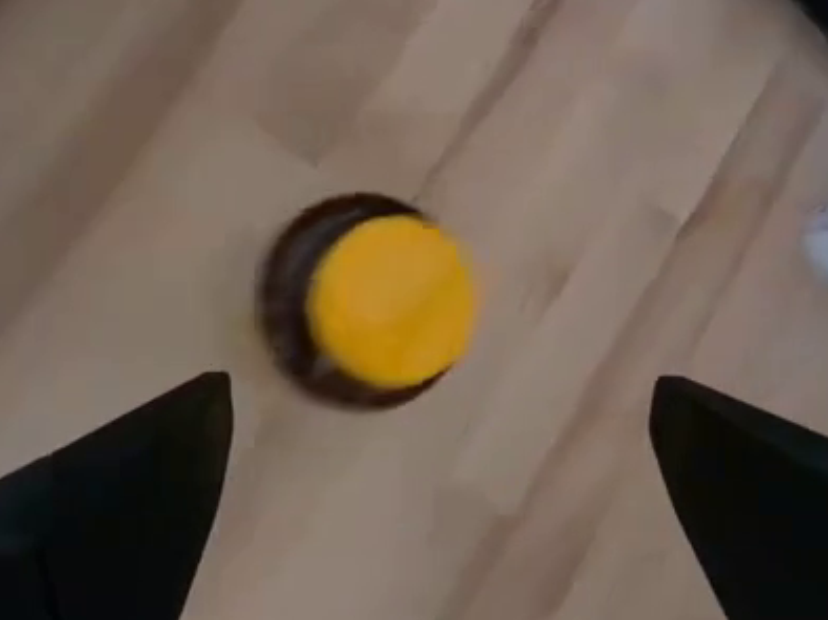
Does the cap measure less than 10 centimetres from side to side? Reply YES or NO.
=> YES
